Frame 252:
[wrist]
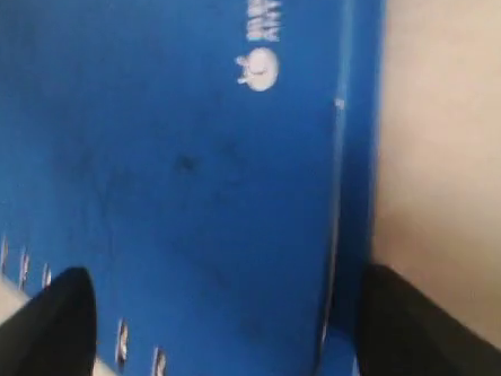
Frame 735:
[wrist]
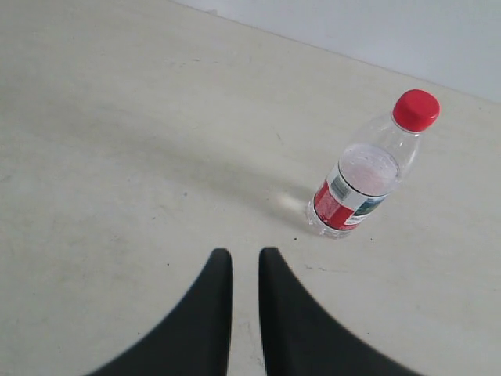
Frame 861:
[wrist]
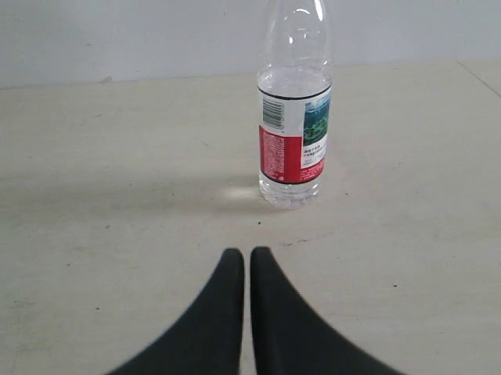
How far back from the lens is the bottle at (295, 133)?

approximately 32.8 centimetres

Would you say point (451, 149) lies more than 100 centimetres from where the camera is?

no

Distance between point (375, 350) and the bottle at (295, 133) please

approximately 17.5 centimetres

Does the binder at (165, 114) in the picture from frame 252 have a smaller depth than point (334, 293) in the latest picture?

yes

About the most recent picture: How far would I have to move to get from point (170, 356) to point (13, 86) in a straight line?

approximately 73.8 centimetres

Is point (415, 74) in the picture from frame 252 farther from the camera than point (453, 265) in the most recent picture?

no

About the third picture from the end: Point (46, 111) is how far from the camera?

approximately 19.5 centimetres

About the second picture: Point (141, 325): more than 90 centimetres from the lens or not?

no

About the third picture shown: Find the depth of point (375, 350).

approximately 27.2 centimetres

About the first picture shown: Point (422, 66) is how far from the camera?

approximately 11.4 centimetres

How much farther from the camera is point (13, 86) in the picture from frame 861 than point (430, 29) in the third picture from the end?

55.3 centimetres

